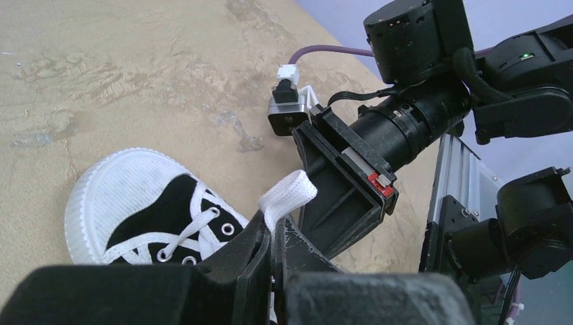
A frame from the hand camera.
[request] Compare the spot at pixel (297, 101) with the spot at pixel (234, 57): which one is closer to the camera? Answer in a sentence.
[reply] Weighing the spot at pixel (297, 101) against the spot at pixel (234, 57) for camera distance, the nearer is the spot at pixel (297, 101).
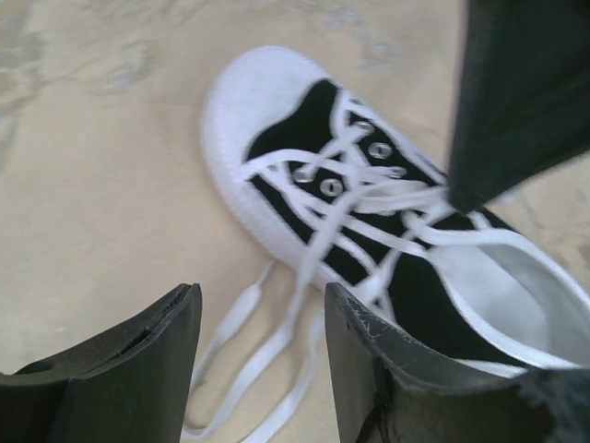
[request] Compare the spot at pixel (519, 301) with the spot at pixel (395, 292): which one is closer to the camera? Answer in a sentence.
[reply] Weighing the spot at pixel (519, 301) against the spot at pixel (395, 292) for camera distance, the nearer is the spot at pixel (395, 292).
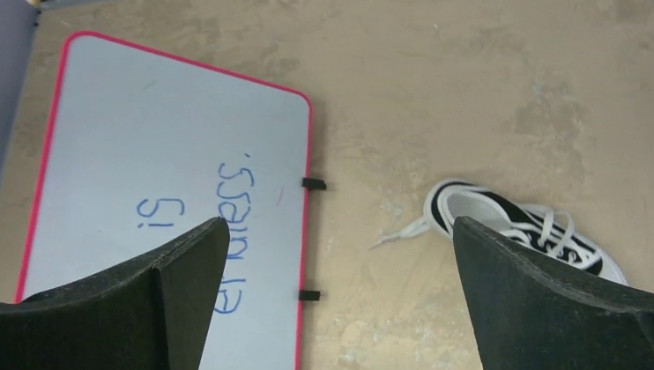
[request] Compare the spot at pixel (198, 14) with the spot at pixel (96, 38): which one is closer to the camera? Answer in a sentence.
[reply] Weighing the spot at pixel (198, 14) against the spot at pixel (96, 38) for camera distance, the nearer is the spot at pixel (96, 38).
